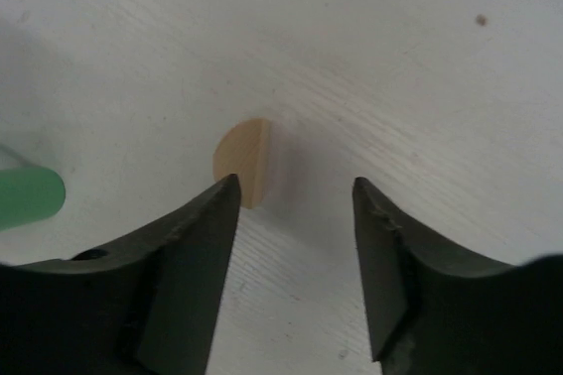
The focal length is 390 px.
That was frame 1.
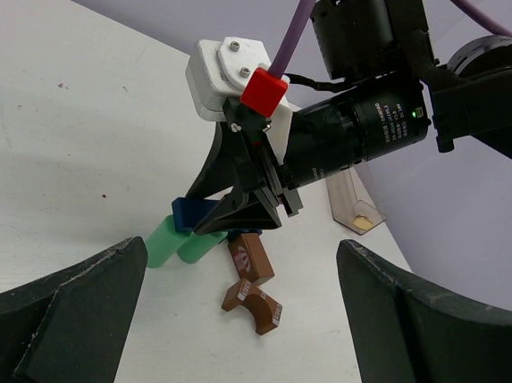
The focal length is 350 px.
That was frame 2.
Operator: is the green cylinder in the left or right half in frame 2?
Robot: left
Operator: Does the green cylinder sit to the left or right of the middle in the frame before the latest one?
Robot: left
